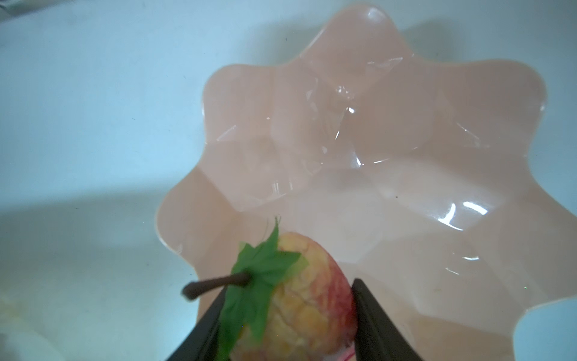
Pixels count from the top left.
How far into the scene is pixel (496, 72), counting from the camera? I need it in cm. 11.0 centimetres.
Measure the pink wavy plate at (406, 140) to the toy strawberry at (300, 309), straight line. I need it in cm. 14.2 centimetres.
The toy strawberry at (300, 309) is how far from the camera? I need it in cm. 6.5 centimetres.
Between pixel (108, 151) and the pink wavy plate at (406, 140), which is nearer the lens? The pink wavy plate at (406, 140).
What's the camera depth reading for pixel (87, 82)? I need it in cm. 22.4 centimetres.
Is pixel (98, 250) at less than 36 centimetres from the camera? (Y/N) Y.
How far does pixel (457, 274) lie from the point of view of this shot? I need it in cm. 14.6 centimetres.
For this image, determine the depth of pixel (507, 270). I need it in cm. 12.9 centimetres.
